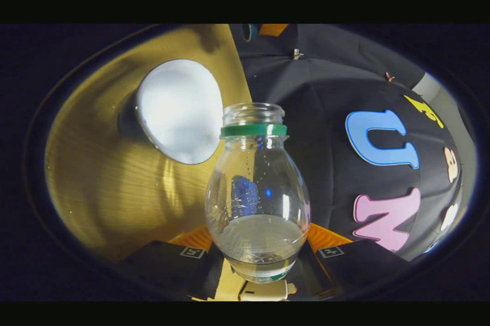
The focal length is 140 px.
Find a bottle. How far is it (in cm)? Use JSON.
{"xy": [257, 195], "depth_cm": 7.2}
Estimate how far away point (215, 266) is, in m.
0.07
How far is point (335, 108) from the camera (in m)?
0.42
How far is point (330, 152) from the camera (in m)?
0.42
